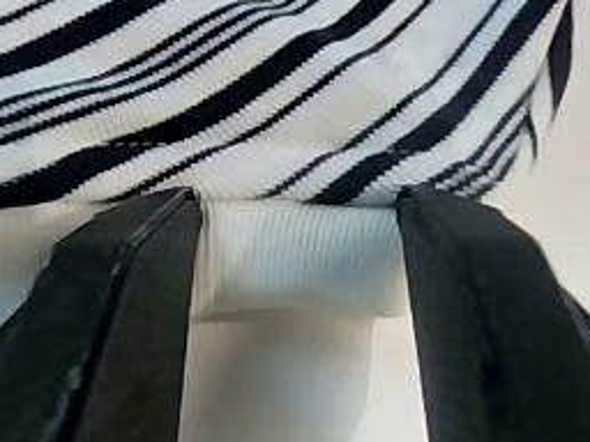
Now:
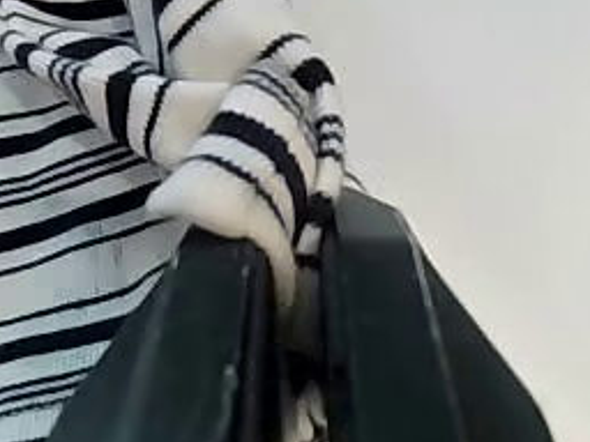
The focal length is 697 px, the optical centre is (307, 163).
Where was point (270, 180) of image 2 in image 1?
moved
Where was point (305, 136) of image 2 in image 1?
moved
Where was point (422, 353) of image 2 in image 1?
on the gripper
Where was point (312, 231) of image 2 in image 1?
on the gripper
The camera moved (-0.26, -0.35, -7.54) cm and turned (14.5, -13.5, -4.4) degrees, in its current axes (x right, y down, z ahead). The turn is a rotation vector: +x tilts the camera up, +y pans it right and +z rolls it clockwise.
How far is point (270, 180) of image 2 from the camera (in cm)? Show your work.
Same point in image 1: it moved, so can't triangulate
Depth by eye ≈ 7.7 cm
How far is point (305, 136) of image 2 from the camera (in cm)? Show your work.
Same point in image 1: it moved, so can't triangulate
Depth by eye ≈ 8.5 cm
